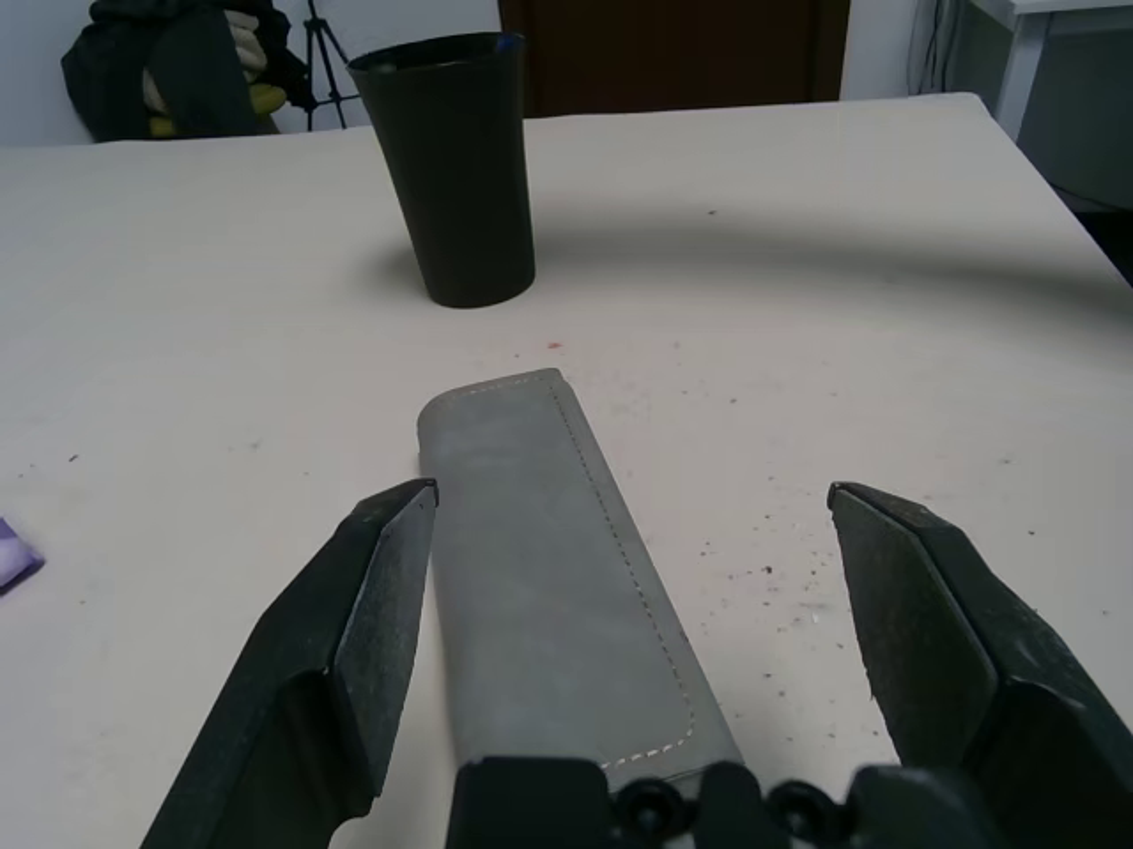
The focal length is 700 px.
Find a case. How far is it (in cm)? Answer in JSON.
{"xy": [547, 582], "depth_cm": 17.3}
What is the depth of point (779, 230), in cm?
39.1
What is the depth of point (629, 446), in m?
0.255
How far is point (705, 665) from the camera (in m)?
0.180
